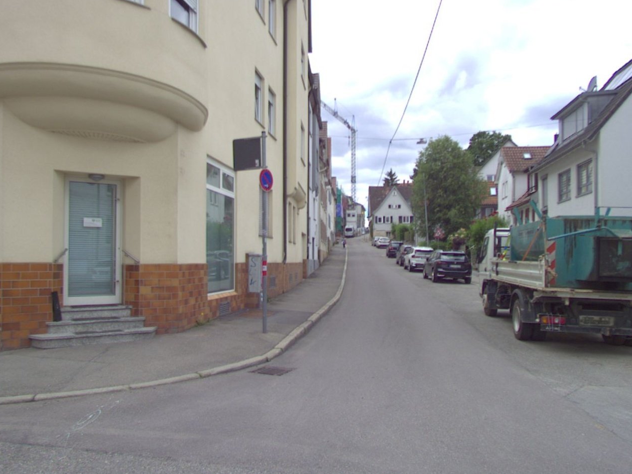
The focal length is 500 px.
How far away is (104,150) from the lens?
26.7 feet

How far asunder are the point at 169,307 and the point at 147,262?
0.85 metres

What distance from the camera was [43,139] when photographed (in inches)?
302

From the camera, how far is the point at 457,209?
152 feet

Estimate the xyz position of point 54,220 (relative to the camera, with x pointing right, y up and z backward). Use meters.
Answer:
(-4.17, 0.25, -7.81)

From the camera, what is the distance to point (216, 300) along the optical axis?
10674 mm

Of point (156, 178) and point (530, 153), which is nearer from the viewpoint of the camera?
point (156, 178)

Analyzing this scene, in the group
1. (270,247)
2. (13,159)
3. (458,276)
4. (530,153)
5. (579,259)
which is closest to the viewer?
(13,159)

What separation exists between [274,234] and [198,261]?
20.5ft

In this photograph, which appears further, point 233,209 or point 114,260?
point 233,209

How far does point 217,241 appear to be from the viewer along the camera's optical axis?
11983 millimetres

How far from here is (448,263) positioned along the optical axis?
2399cm

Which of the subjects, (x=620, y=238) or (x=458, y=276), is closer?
(x=620, y=238)

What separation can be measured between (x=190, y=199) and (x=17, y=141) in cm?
298

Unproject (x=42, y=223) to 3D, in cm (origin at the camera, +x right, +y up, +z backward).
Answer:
(-426, 21, -762)

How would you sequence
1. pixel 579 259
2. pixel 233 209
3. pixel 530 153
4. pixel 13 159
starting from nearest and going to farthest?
1. pixel 13 159
2. pixel 579 259
3. pixel 233 209
4. pixel 530 153

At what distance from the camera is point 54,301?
25.5 ft

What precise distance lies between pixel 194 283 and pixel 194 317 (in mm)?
641

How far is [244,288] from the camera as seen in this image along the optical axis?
12609mm

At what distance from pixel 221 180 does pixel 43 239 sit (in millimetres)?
4584

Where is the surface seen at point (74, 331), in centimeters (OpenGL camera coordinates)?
(-382, -144, -771)

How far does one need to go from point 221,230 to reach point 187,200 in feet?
9.40

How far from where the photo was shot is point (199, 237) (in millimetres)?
9813
